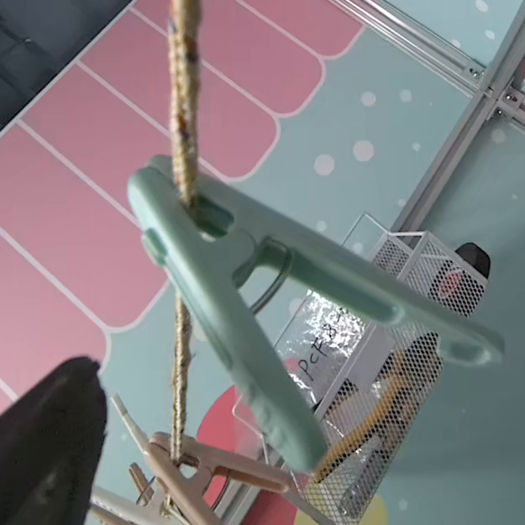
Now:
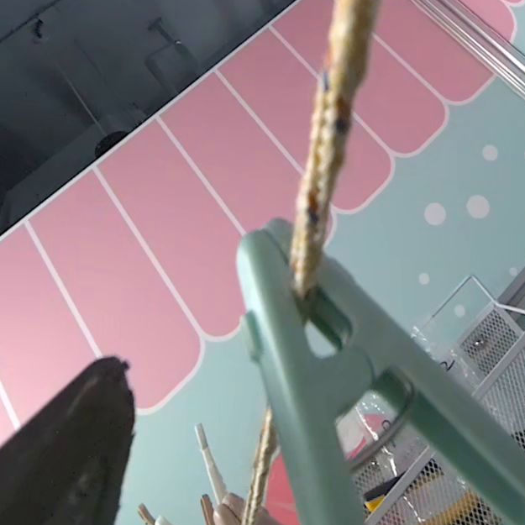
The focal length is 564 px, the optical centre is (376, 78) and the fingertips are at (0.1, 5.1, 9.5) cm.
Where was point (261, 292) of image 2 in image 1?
[154, 210]
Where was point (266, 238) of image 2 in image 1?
[151, 172]
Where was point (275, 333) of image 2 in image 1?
[171, 235]
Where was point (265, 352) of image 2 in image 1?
[164, 251]
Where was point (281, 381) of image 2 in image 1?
[183, 270]
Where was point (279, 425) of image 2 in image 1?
[187, 309]
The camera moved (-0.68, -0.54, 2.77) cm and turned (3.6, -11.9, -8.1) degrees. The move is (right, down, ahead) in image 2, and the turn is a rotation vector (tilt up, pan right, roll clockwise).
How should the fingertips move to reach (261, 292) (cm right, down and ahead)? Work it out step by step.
Match in image 1: (154, 210)
Lens distortion: small
Without the rotation = (154, 210) rotated by (-3.6, 11.9, 8.1) degrees = (261, 216)
Shift in y = 216 - 292 = -76 px
Pixels from centre = 216 - 78 = 138 px
Depth = (focal length * move down - pixels from centre * move ahead) / shift = (564 * (-0.54) - 138 * 2.77) / (-76) = (-304.56 - 382.26) / (-76) = -686.82 / (-76) = 9.0 cm
Right of the camera: about -1.8 cm
Down from the camera: about 3.2 cm
Offset = (right, down, depth) - fingertips = (-1.8, 3.2, 9.0) - (0.1, 5.1, 9.5) = (-1.9, -1.9, -0.5) cm
Would the fingertips close on that exact spot? no
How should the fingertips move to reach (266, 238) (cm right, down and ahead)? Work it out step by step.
Match in image 1: (151, 172)
Lens distortion: small
Without the rotation = (151, 172) rotated by (-3.6, 11.9, 8.1) degrees = (264, 179)
Shift in y = 179 - 238 = -59 px
Pixels from centre = 179 - 78 = 101 px
Depth = (focal length * move down - pixels from centre * move ahead) / shift = (564 * (-0.54) - 101 * 2.77) / (-59) = (-304.56 - 279.77) / (-59) = -584.33 / (-59) = 9.9 cm
Right of the camera: about -1.9 cm
Down from the camera: about 2.6 cm
Offset = (right, down, depth) - fingertips = (-1.9, 2.6, 9.9) - (0.1, 5.1, 9.5) = (-2.0, -2.5, 0.4) cm
Would the fingertips close on that exact spot? no
